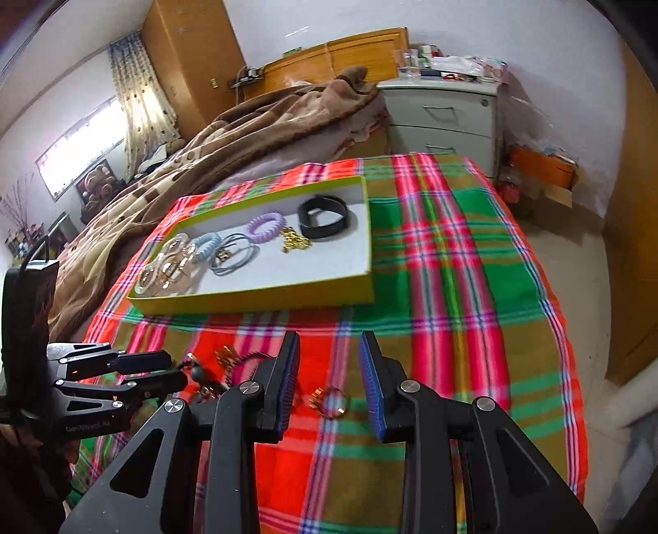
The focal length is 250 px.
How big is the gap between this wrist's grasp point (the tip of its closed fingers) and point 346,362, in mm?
40

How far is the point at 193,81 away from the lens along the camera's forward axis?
130.8cm

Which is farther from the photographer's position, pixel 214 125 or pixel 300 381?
pixel 214 125

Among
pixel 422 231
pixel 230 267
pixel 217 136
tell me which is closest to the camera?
pixel 422 231

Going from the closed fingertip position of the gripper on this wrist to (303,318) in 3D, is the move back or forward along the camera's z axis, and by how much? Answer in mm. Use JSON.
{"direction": "forward", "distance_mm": 65}

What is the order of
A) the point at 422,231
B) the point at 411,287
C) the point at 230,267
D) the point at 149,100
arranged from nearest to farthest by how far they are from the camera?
the point at 411,287
the point at 422,231
the point at 230,267
the point at 149,100

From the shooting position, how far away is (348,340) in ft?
0.564

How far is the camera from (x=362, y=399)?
14.2cm

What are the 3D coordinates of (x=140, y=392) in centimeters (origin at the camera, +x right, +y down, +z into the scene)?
(-12.9, 8.1, 12.6)

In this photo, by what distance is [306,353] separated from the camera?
0.173m

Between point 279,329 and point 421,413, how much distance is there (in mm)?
144

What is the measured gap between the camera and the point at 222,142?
931mm

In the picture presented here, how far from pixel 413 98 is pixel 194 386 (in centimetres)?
89.0

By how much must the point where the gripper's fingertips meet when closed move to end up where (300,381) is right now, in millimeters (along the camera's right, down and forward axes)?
(-19, 35, 30)

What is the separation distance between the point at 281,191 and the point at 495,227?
238 mm

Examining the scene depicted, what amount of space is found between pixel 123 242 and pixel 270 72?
64.45 inches

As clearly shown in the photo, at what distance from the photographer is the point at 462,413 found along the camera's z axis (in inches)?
2.63

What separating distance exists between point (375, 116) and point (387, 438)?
0.988m

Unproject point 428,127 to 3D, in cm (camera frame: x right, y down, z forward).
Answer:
(33.3, -48.7, 68.0)

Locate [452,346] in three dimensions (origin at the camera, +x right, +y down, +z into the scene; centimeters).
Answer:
(8.2, 4.6, 14.8)

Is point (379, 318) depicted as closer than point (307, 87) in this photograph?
Yes

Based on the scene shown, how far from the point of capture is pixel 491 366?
0.129 m

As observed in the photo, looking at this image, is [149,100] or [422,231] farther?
[149,100]

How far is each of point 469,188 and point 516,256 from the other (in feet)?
0.378

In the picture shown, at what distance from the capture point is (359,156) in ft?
2.564

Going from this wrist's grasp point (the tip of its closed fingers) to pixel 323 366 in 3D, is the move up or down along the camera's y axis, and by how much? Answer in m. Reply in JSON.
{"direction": "down", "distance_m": 0.025}

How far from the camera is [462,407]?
7.0cm
